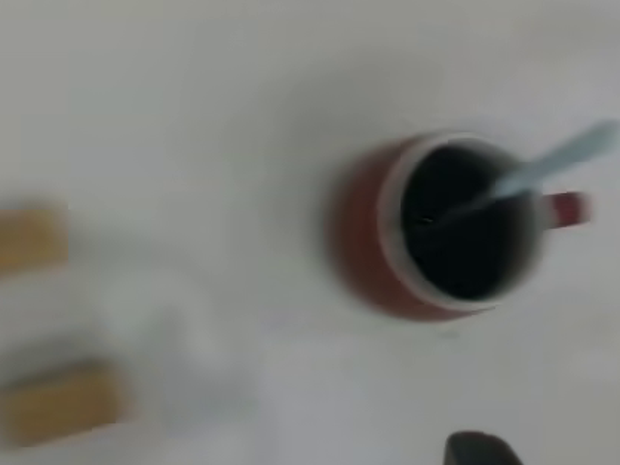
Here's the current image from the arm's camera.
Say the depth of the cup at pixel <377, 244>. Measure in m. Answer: 0.45
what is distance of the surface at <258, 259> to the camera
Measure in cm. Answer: 49
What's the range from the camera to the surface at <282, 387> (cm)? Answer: 49
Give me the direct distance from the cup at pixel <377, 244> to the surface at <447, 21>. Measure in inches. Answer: 6
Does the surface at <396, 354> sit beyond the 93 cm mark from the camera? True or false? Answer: false
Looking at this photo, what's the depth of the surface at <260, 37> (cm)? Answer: 50
